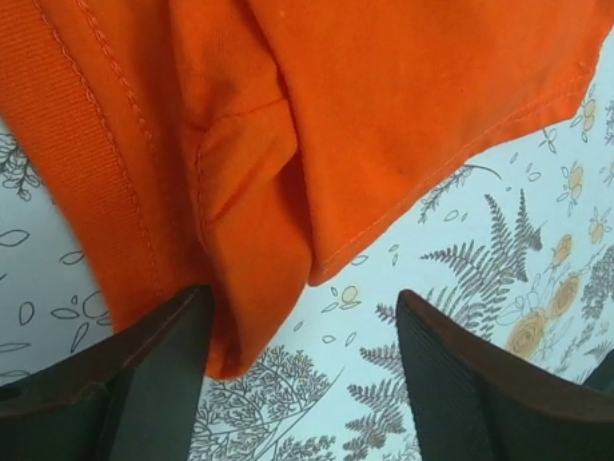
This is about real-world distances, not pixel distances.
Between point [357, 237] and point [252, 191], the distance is 5 cm.
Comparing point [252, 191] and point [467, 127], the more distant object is point [467, 127].
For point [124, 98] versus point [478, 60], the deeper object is point [478, 60].
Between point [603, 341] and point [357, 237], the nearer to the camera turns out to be point [357, 237].
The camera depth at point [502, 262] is 26 cm.
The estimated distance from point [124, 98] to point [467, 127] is 11 cm.
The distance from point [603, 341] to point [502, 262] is 19 cm.
